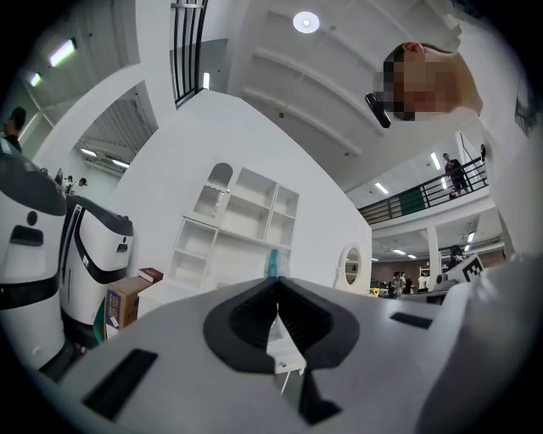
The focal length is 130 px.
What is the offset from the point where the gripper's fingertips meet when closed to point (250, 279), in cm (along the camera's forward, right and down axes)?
(111.7, -24.6, 59.7)

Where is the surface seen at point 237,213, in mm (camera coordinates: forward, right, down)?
(1319, -378, -31)

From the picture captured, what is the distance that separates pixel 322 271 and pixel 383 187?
5845mm

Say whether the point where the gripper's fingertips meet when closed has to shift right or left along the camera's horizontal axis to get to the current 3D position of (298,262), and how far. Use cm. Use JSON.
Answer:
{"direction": "right", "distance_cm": 27.6}

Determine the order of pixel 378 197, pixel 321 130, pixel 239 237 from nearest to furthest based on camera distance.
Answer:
pixel 239 237 → pixel 321 130 → pixel 378 197

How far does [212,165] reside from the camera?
41.51 inches

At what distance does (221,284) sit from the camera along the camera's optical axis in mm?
1022

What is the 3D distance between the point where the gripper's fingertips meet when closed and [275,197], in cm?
118.9

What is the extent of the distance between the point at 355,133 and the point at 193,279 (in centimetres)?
633.9

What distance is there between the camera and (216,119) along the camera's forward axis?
1575mm

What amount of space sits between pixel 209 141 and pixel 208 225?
120.1 centimetres

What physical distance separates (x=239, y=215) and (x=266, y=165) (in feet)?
2.600

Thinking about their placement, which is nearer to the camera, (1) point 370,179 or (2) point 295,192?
(2) point 295,192

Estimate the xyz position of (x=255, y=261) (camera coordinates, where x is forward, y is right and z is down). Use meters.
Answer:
(1.299, -0.191, 0.479)

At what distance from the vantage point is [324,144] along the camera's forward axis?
4796 millimetres

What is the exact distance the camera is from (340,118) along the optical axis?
12.341ft

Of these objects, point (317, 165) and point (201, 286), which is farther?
point (317, 165)

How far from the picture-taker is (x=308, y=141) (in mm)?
4830

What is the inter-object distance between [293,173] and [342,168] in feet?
16.460

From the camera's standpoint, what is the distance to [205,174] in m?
1.014

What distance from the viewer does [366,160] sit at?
464.0cm

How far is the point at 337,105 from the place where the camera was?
11.184 ft

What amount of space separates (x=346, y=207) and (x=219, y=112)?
266.2 cm

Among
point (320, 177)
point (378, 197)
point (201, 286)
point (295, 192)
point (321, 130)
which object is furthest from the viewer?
point (378, 197)

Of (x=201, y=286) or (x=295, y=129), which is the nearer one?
(x=201, y=286)

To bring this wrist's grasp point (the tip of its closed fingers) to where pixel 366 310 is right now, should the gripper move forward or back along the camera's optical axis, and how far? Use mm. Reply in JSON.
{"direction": "back", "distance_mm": 57}

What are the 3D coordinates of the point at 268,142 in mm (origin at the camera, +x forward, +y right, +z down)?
(1786, -82, -1114)
